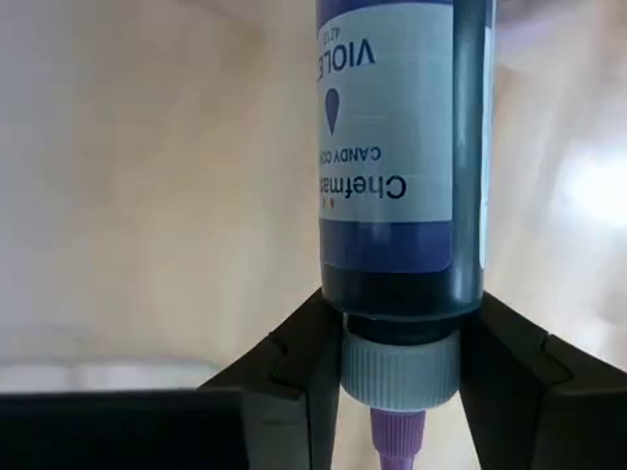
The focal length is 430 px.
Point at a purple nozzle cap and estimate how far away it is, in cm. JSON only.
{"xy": [396, 426], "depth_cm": 8.5}
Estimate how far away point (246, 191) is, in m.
0.153
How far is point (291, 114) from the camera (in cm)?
15.0
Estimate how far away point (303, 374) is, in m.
0.062
